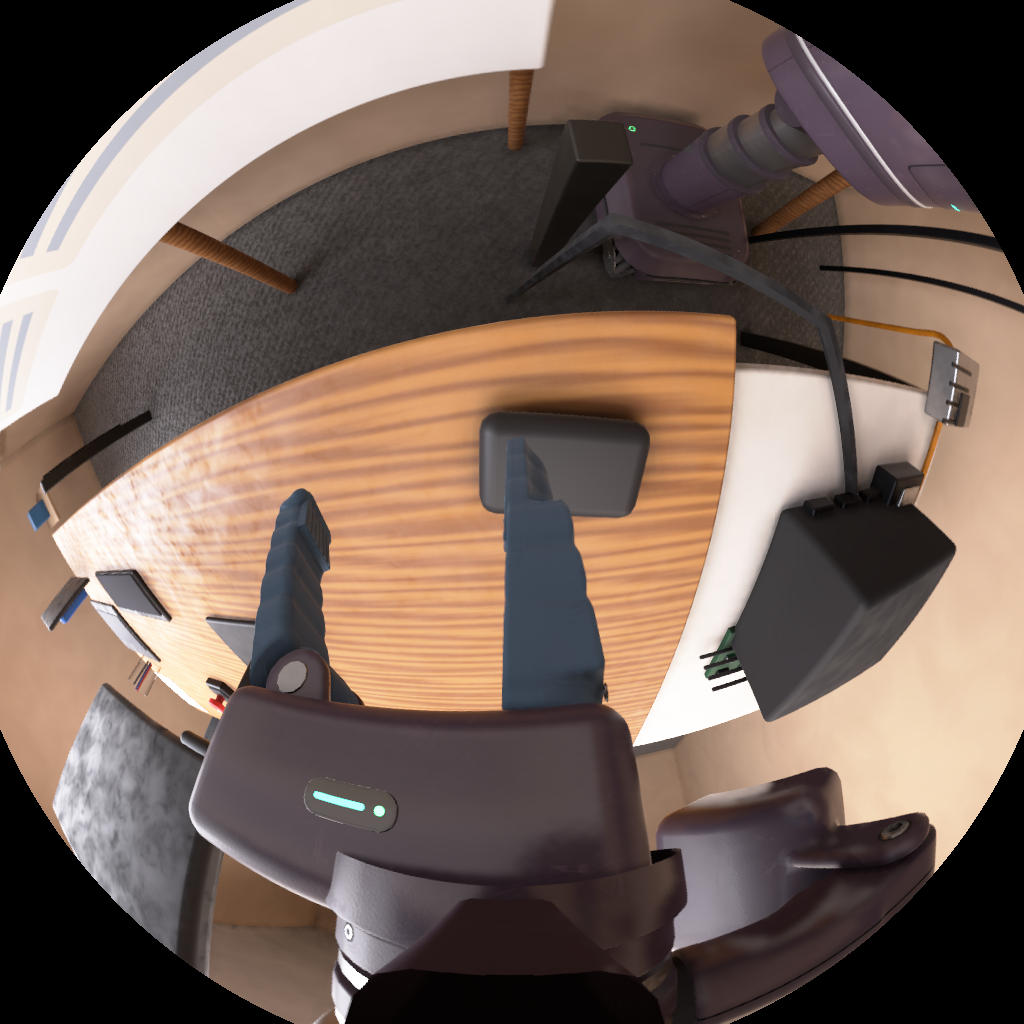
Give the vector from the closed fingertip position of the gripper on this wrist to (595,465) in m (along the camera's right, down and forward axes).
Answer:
(0.066, -0.010, 0.063)

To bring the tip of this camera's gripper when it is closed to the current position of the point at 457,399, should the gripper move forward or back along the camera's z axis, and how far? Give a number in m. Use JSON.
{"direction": "forward", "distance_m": 0.065}

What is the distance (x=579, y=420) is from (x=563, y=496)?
0.06 m

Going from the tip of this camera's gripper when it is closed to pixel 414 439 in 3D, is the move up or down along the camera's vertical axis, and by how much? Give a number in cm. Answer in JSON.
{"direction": "up", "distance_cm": 3.7}

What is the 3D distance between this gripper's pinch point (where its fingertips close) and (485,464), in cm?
7.0

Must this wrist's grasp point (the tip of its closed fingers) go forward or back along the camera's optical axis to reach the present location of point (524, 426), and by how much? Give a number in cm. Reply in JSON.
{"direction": "forward", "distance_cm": 4.9}

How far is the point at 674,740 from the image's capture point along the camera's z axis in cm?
295.1

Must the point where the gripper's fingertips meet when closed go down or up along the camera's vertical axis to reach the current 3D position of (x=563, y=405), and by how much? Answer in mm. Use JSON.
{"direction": "up", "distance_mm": 60}

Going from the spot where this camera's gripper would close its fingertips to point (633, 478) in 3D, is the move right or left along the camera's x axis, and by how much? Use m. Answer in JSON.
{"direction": "right", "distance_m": 0.100}

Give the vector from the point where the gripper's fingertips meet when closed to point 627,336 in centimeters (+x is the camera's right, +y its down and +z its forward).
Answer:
(9.1, -11.2, 3.5)

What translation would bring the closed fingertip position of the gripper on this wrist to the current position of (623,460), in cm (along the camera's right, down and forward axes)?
(8.9, -1.5, 6.0)

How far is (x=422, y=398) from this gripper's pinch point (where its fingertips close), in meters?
0.12

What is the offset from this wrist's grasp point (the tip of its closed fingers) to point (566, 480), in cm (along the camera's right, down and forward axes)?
(4.4, 0.1, 7.0)

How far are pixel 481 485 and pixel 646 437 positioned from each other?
139 millimetres

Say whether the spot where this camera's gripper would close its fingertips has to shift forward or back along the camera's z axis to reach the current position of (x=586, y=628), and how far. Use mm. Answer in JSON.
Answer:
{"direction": "back", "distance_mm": 121}

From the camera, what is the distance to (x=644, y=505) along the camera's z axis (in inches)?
12.29

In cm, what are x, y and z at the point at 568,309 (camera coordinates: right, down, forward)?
(16.5, -59.0, 84.6)

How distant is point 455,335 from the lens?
0.23 m

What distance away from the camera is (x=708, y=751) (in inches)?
88.25

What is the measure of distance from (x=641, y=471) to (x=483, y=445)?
0.425ft
